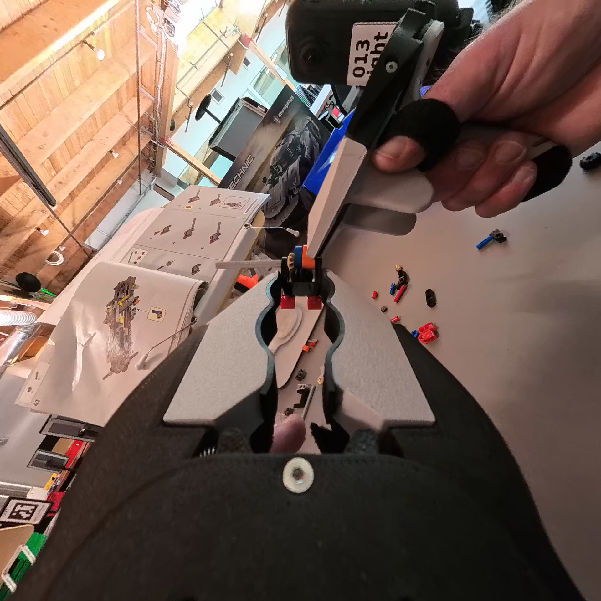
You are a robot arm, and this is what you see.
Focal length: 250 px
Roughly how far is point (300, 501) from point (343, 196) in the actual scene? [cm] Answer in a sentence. Measured in 3D, the distance from point (300, 501) to point (343, 196) is 13.1 cm.
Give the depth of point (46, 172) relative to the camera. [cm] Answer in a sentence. Point (46, 172) has a depth from the camera of 413.4 cm.
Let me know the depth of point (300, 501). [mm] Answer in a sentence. The estimated depth of point (300, 501) from the camera is 46 mm.
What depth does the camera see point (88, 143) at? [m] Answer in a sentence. From the lens, point (88, 143) is about 4.653 m away.
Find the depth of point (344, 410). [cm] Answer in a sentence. Looking through the camera, point (344, 410) is about 6.9 cm away.
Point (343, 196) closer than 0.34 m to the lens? Yes.
